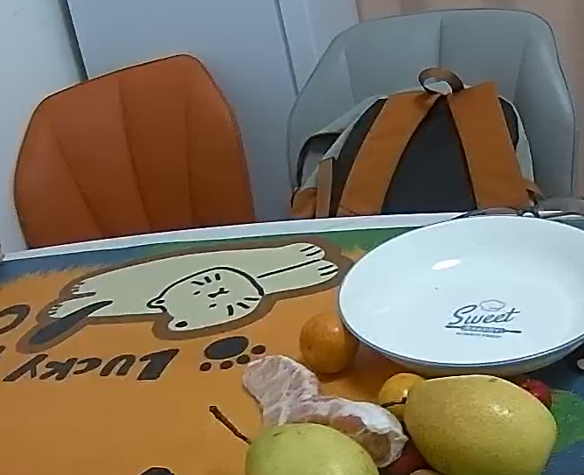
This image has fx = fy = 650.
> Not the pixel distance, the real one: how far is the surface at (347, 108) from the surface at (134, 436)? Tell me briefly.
Somewhere around 72.7 cm.
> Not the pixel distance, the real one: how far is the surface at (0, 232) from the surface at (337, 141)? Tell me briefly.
Somewhere around 69.2 cm.
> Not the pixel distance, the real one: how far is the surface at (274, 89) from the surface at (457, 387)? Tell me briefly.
Somewhere around 105.7 cm.
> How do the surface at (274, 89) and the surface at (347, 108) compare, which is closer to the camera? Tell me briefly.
the surface at (347, 108)
